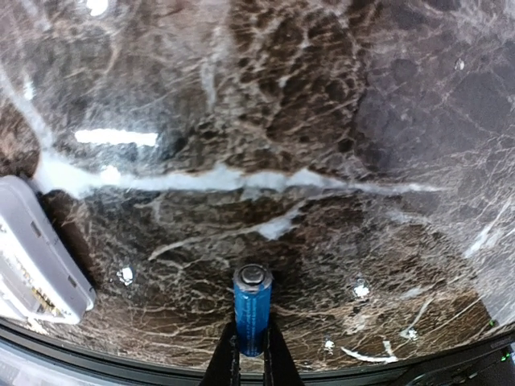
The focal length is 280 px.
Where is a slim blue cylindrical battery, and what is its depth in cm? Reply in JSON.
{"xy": [253, 279], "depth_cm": 7.1}
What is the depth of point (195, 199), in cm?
6.4
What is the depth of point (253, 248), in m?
0.073
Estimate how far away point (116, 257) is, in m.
0.075
